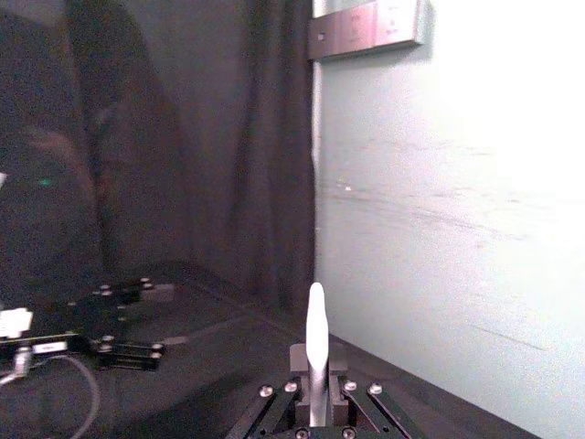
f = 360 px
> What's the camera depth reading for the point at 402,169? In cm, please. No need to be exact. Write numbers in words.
seventy-five centimetres
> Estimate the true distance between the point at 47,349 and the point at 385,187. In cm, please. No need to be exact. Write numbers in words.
sixty-six centimetres
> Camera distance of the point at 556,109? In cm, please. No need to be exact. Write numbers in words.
fifty-six centimetres
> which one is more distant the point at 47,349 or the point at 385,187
the point at 385,187
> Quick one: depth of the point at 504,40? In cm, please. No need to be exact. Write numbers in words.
fifty-nine centimetres
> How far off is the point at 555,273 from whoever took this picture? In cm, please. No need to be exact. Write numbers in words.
fifty-nine centimetres
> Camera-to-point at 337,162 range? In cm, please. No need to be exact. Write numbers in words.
eighty-seven centimetres
